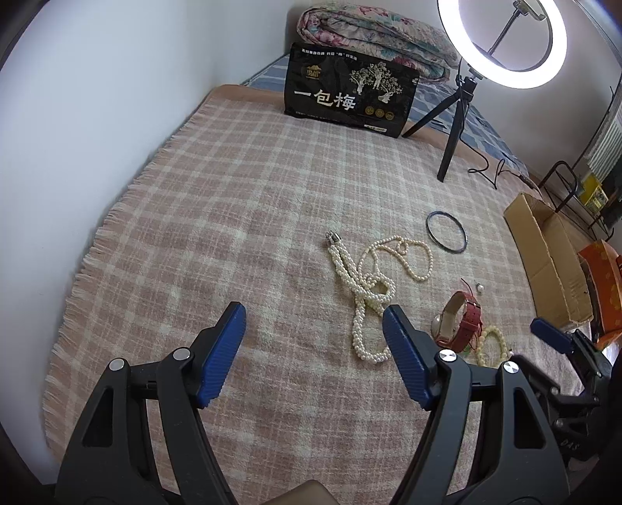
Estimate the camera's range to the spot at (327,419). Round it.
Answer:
~0.16 m
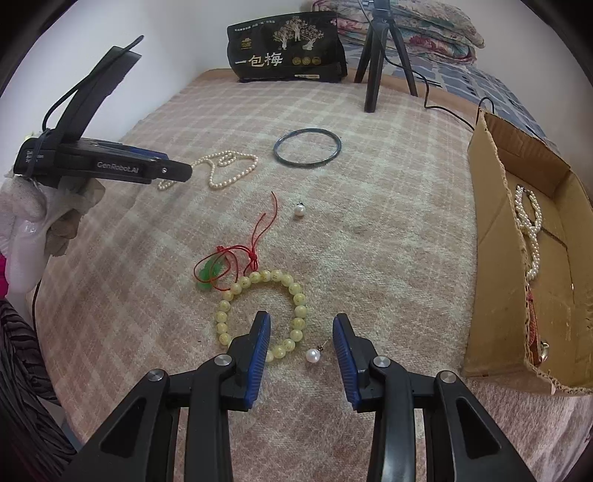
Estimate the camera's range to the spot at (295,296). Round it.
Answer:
~0.14 m
